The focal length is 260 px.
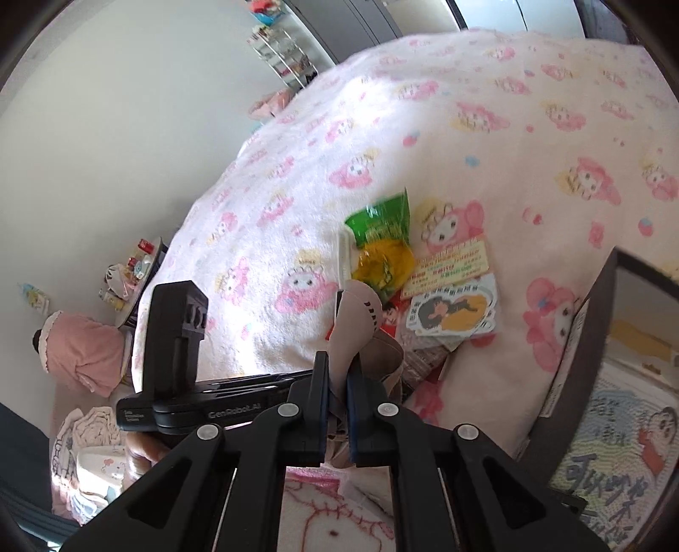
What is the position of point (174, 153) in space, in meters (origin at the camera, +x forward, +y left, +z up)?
(1.521, 1.253, 1.056)

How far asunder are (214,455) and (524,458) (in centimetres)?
21.1

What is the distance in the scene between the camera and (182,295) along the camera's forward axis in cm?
16.7

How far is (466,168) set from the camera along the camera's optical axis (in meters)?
0.27

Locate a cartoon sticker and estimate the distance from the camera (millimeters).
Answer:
(454,310), 226 millimeters

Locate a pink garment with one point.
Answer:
(81, 353)

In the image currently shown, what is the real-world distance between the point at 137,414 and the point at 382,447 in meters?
0.15

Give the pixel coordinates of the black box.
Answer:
(590, 340)

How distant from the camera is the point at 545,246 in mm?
199

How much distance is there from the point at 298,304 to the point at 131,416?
0.791 feet

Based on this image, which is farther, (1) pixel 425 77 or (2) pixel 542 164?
(1) pixel 425 77

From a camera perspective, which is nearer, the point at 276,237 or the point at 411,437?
the point at 411,437

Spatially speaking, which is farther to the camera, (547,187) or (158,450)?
(547,187)

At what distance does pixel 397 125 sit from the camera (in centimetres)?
36.9

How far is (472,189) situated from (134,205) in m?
2.20

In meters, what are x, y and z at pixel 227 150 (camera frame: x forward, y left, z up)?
(1.755, 0.883, 1.129)

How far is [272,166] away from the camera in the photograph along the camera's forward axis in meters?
0.59

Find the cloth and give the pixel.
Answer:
[354, 323]

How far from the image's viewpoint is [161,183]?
1.56 meters

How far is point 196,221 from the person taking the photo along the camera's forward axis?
66.9cm

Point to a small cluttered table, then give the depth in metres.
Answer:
[136,263], 1.230 metres

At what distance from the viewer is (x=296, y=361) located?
0.30 m
